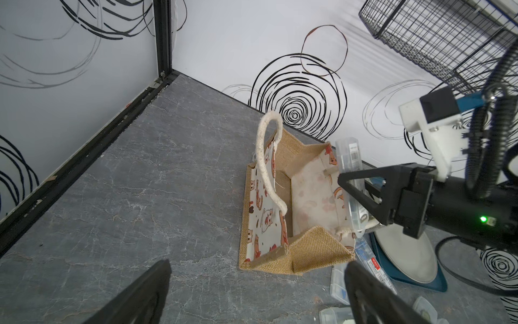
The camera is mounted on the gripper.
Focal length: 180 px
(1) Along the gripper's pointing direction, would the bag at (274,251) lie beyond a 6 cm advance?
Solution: yes
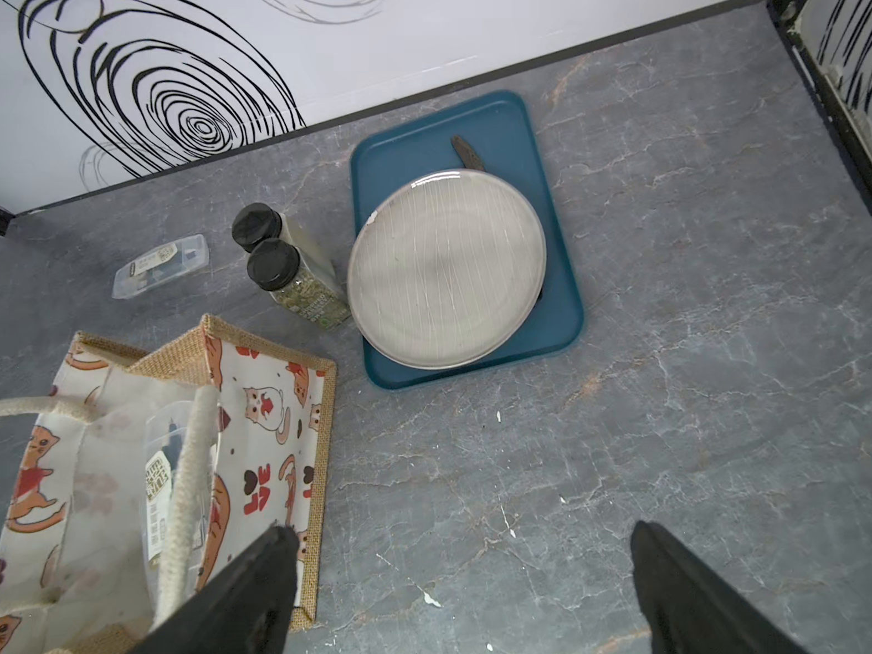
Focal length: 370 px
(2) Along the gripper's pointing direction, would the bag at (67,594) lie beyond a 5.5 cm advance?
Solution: yes
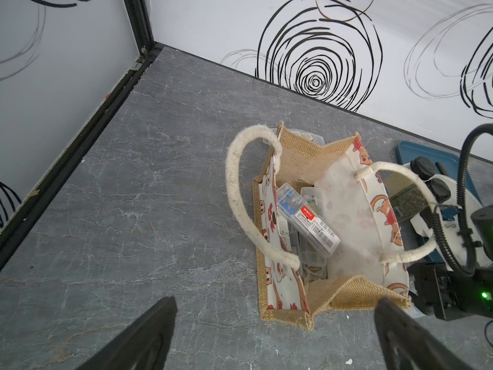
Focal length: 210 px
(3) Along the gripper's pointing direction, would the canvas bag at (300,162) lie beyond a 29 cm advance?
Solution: no
